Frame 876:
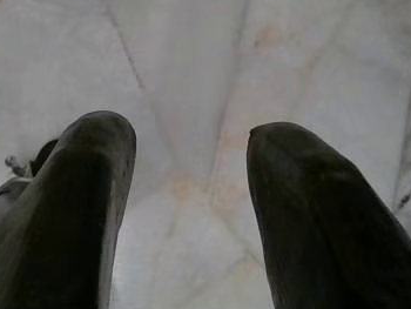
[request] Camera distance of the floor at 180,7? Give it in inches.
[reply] about 24.3 inches
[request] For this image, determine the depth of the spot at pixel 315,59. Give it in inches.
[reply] about 25.8 inches
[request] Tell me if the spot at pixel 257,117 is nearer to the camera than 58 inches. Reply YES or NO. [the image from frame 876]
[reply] YES
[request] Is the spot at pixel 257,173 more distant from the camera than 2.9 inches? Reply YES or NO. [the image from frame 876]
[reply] YES
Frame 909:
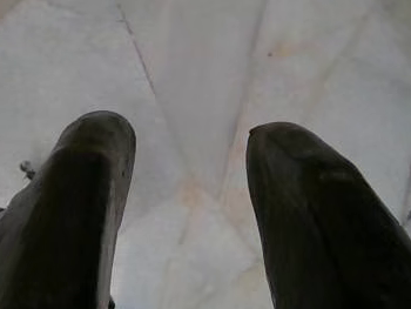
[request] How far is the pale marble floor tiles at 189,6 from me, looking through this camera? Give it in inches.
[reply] about 24.6 inches
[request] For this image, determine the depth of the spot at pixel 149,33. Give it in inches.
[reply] about 24.5 inches
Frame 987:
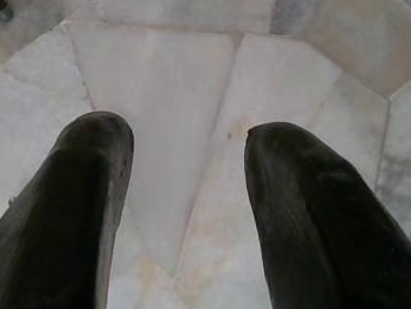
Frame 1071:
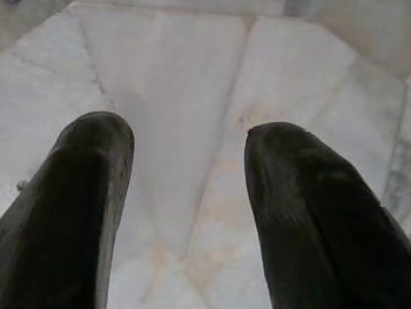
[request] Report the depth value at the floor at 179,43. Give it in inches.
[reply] about 24.9 inches
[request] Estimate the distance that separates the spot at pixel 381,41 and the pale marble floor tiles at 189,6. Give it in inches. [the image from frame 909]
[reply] about 10.7 inches
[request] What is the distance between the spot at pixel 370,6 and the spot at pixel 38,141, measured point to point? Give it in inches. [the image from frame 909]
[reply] about 19.4 inches
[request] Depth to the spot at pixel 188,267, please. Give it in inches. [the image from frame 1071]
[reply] about 26.6 inches
